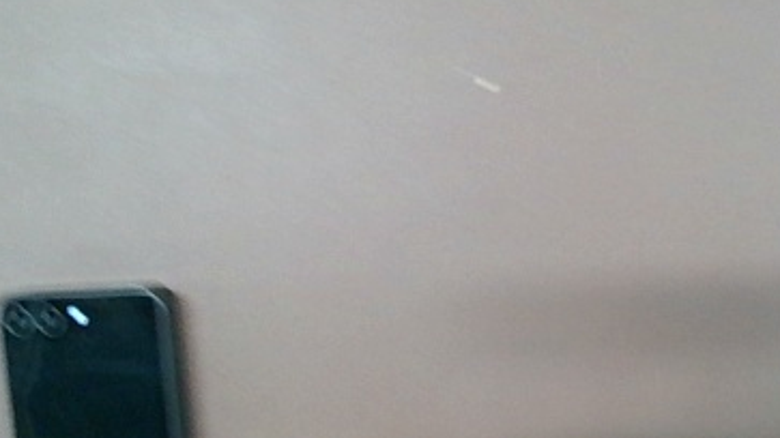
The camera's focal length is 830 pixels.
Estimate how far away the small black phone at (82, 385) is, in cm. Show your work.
Physical size ≈ 7.7 cm
Edges: (9, 392), (180, 376)
Size in the image = √((180 - 9)² + (392 - 376)²) = 172 px
Distance = focal length · physical size / size in the image = 830 · 7.7 / 172 = 37.2 cm
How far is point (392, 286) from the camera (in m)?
0.347
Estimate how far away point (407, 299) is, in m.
0.348
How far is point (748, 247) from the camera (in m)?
0.337
